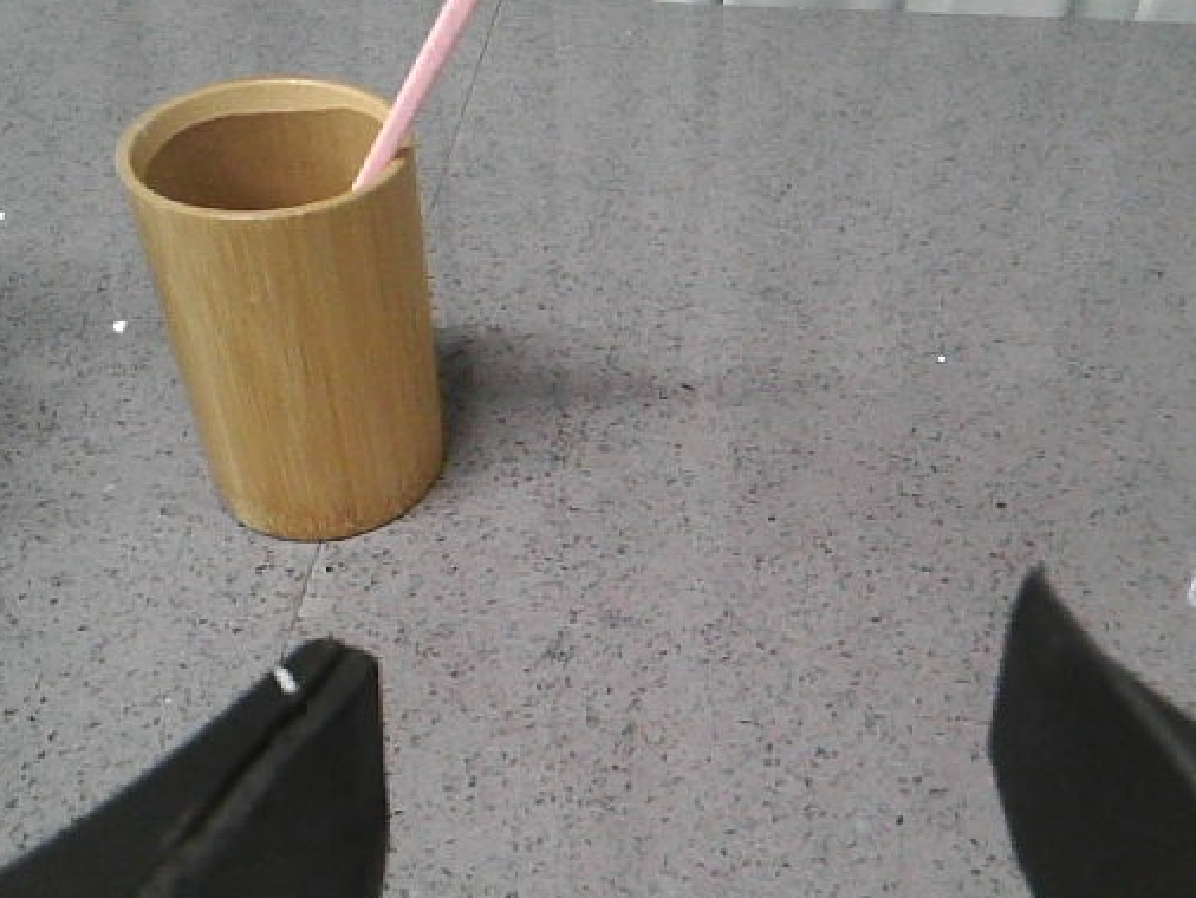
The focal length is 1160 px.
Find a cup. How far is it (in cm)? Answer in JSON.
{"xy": [291, 280], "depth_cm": 32.6}
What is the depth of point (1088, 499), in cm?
42.4
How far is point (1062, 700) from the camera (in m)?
0.097
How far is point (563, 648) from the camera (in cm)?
36.9
